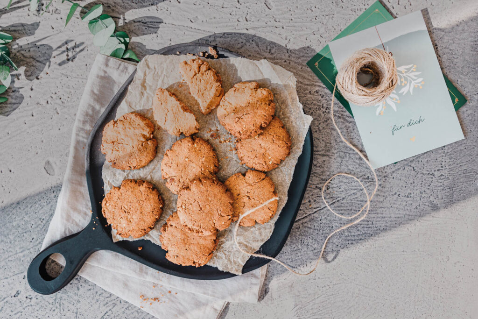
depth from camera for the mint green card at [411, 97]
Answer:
37.4 cm.
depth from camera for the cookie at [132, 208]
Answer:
33.4 cm.
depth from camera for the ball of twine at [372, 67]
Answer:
35.7 cm.
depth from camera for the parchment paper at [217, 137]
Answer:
34.5 cm.
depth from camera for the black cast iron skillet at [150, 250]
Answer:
35.3 cm.
